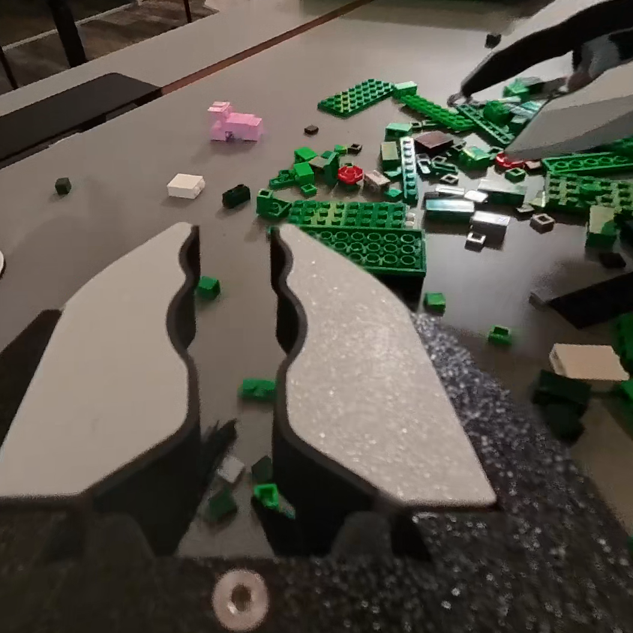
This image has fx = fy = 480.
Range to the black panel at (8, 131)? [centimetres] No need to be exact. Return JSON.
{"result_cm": 39}
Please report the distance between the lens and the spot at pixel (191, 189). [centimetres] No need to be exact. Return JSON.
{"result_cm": 30}
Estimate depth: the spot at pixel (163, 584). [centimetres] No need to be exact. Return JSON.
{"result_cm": 5}
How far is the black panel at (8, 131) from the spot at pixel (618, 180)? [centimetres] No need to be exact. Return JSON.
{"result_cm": 47}
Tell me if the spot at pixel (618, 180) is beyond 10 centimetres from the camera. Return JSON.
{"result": true}
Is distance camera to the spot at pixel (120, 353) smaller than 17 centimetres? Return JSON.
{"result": true}
